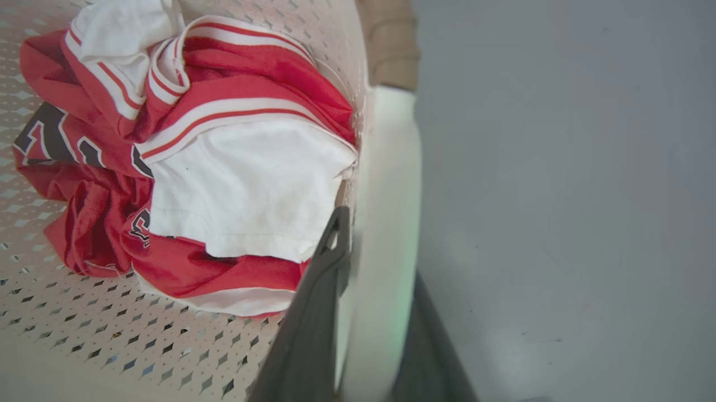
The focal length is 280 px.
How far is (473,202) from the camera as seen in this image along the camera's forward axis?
21.7cm

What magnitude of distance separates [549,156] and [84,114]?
35.2cm

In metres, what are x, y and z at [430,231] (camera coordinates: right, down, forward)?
(0.061, 0.027, 0.225)

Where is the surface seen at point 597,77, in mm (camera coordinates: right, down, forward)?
(176, -87, 195)

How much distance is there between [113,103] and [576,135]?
1.086 feet

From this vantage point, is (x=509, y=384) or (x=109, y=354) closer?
(x=109, y=354)

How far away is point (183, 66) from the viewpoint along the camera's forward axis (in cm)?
17.9

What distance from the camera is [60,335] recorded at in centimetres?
17.5

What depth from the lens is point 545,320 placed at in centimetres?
22.4

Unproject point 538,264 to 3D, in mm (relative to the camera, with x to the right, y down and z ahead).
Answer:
(145, 53, 217)

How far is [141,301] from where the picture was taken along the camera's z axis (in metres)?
0.210

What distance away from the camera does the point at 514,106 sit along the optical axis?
0.201 meters

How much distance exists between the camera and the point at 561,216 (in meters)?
0.211

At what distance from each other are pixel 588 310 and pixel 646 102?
0.167m

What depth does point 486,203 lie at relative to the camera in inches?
8.48

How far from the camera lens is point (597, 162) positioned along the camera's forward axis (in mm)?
202

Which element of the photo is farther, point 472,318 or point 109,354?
point 472,318

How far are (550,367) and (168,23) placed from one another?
0.393 m

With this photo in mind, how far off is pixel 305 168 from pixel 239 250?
0.247 ft

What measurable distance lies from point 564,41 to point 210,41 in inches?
9.75
